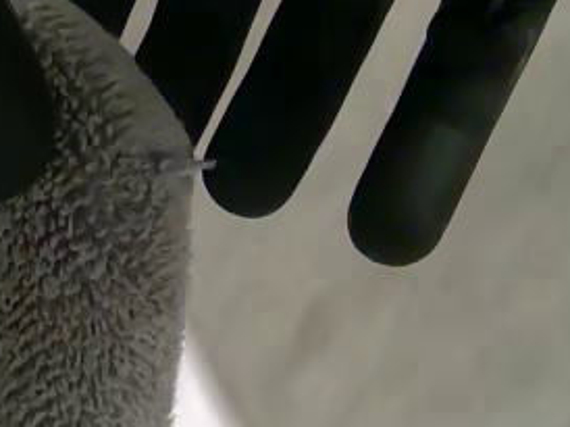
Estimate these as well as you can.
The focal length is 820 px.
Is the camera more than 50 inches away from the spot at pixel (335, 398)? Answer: no
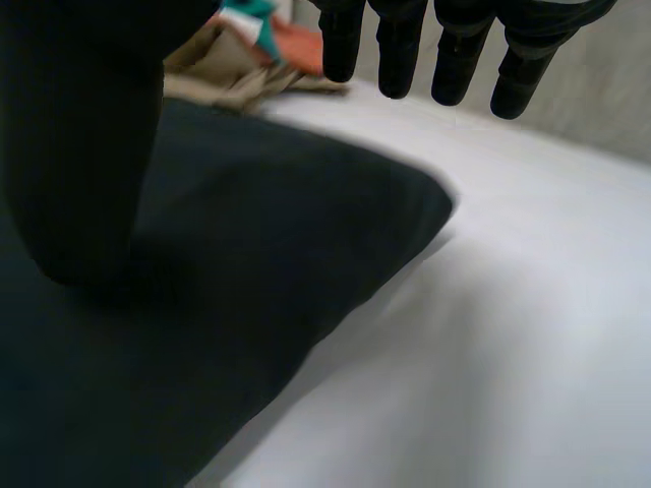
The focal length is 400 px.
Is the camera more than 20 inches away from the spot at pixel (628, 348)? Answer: no
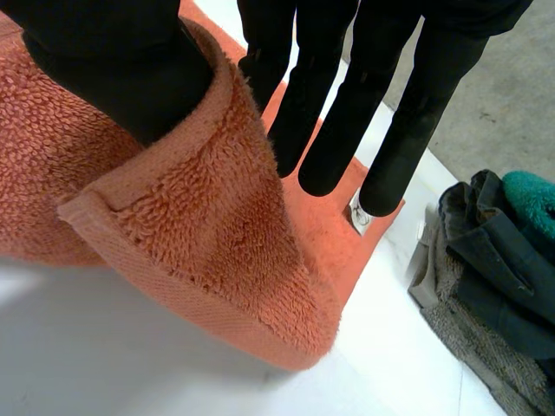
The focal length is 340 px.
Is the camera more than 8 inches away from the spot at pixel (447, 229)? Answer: yes
